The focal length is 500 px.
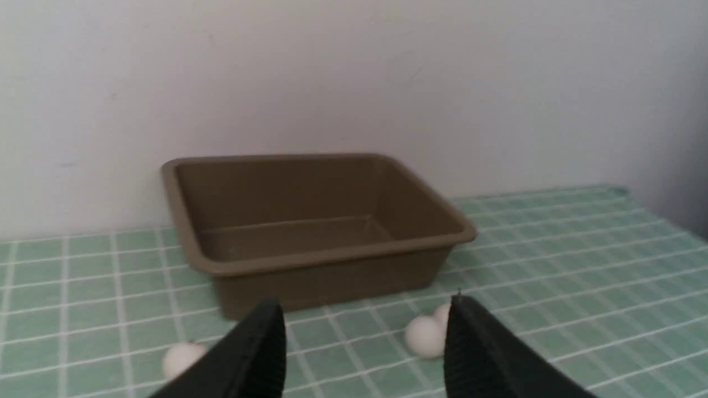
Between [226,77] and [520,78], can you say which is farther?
[520,78]

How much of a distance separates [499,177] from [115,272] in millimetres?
568

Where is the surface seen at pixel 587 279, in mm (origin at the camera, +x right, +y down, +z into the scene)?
(340, 117, 734)

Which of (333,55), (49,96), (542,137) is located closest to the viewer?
(49,96)

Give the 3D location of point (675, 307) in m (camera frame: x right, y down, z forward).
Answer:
(0.457, 0.154, 0.714)

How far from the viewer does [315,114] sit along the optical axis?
24.91 inches

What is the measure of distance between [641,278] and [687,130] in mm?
346

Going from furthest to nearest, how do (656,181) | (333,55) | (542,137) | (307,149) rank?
(656,181) → (542,137) → (307,149) → (333,55)

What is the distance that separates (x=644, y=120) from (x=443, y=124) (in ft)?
1.34

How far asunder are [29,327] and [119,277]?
0.10m

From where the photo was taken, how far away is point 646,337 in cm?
62.6

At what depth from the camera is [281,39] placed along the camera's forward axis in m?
0.57

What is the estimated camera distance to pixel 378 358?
493 mm

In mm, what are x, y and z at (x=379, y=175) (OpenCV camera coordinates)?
(35, -32, 686)

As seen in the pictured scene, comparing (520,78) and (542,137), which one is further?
(542,137)

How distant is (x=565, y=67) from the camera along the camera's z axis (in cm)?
75.0

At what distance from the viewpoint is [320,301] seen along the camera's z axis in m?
0.52

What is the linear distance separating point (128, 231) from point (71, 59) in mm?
203

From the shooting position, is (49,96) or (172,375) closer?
(172,375)

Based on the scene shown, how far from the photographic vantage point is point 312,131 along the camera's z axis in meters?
0.64

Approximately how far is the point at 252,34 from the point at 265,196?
195mm

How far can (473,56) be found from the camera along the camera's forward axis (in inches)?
26.75

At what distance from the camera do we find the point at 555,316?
24.64 inches
